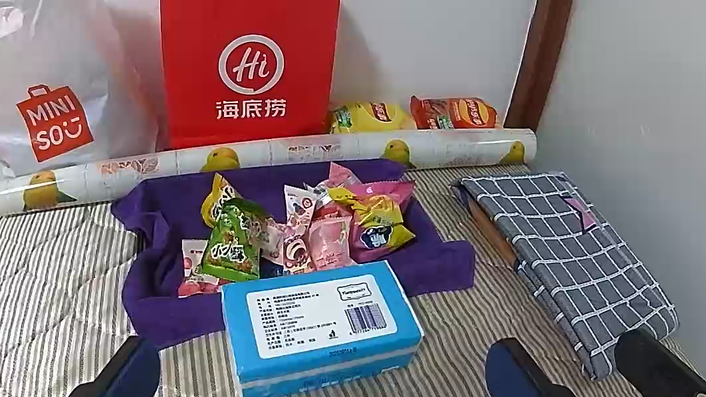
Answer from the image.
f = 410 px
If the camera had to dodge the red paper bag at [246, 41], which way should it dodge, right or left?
Right.
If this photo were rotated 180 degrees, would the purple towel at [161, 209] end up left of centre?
No.
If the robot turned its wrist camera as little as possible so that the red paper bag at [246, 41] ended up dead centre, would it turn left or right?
Left.
